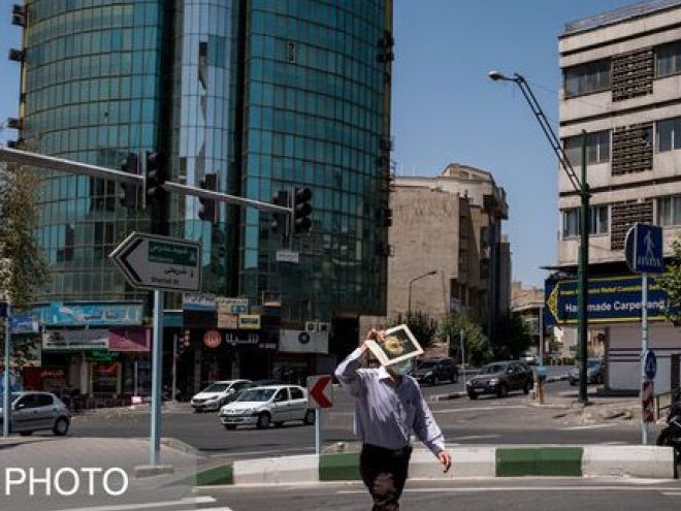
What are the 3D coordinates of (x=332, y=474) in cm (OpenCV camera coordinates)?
(-11, 310, 1493)

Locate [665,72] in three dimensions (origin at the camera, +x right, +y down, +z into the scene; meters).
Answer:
(13.16, -7.40, 42.65)

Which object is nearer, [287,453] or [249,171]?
[287,453]

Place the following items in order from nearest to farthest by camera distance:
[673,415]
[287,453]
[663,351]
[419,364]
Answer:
1. [673,415]
2. [287,453]
3. [663,351]
4. [419,364]

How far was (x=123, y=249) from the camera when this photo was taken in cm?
1504

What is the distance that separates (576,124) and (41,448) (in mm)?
32501

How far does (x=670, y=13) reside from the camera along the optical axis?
42524mm

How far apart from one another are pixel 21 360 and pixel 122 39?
34349 mm

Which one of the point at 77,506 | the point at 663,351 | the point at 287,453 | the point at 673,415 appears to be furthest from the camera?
the point at 663,351

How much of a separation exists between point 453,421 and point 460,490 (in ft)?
74.4

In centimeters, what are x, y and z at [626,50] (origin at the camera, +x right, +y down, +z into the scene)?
(1194, -856, 4388)

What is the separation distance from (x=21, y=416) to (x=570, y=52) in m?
28.0

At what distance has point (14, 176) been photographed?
3931 cm

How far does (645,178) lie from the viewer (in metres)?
42.9

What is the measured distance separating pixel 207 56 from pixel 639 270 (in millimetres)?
60876

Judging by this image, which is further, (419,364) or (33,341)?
(419,364)

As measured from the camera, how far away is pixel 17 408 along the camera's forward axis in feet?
101

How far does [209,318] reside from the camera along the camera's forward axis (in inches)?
2723

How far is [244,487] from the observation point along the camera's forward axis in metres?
14.5

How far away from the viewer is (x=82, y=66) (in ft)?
247

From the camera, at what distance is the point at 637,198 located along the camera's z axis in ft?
142

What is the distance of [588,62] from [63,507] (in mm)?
37828

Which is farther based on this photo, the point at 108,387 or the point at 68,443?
the point at 108,387
